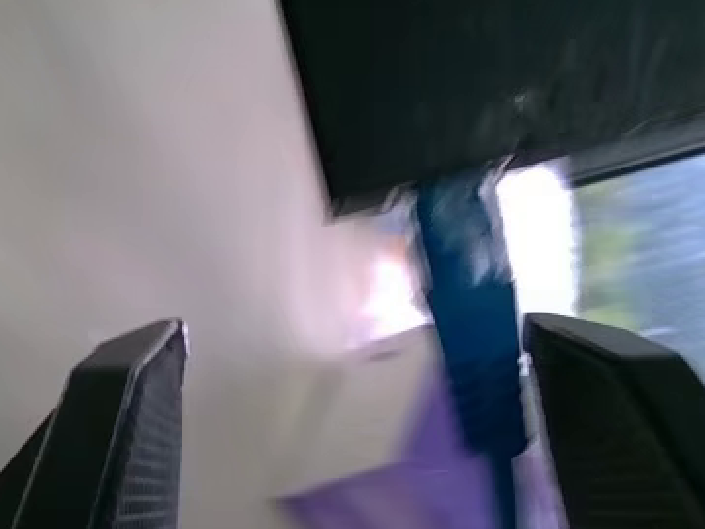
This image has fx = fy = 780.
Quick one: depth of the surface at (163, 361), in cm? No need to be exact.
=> 8cm
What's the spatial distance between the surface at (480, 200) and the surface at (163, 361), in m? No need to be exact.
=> 0.04m
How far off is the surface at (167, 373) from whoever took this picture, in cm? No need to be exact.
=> 9cm
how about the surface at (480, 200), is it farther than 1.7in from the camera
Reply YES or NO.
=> YES
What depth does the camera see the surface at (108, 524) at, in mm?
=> 61mm
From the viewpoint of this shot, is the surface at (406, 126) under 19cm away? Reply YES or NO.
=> YES
